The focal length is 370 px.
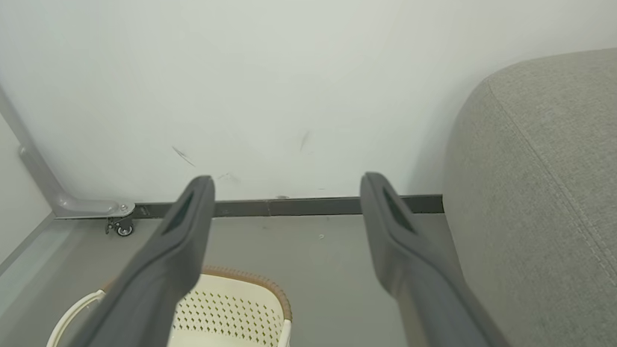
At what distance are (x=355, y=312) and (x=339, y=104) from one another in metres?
0.336

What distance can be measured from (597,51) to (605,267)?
32.9 centimetres

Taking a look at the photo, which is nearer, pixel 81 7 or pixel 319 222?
pixel 81 7

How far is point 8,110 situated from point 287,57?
1.900 feet

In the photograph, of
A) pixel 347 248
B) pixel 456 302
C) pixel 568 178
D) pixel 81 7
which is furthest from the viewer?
pixel 347 248

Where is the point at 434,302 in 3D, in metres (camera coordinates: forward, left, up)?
(0.072, -0.023, -0.024)

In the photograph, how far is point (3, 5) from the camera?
56.1 centimetres

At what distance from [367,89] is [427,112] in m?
0.102

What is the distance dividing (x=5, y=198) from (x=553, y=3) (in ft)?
3.163

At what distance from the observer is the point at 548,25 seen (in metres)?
0.512

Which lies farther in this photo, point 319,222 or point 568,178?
point 319,222

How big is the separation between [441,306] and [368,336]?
21.56 inches

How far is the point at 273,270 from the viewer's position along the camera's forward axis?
68.3cm

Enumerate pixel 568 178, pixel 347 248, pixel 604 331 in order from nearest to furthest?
1. pixel 604 331
2. pixel 568 178
3. pixel 347 248

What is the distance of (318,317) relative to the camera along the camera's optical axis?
60.0 centimetres

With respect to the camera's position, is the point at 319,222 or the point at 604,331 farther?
the point at 319,222

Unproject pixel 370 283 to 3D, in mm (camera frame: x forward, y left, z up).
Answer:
(642, -103, -187)

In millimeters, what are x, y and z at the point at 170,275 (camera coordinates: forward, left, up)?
(78, 30, -22)

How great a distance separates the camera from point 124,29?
57.1 centimetres

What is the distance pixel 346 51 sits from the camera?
563 millimetres

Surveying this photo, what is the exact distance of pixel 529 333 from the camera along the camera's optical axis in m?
0.299

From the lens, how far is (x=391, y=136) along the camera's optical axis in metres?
0.647

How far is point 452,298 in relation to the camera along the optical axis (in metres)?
0.072
